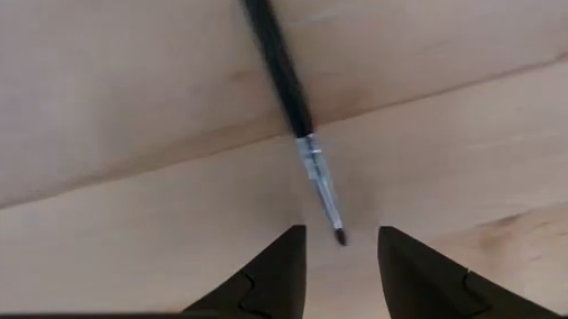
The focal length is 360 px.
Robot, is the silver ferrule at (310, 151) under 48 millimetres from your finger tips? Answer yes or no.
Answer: yes
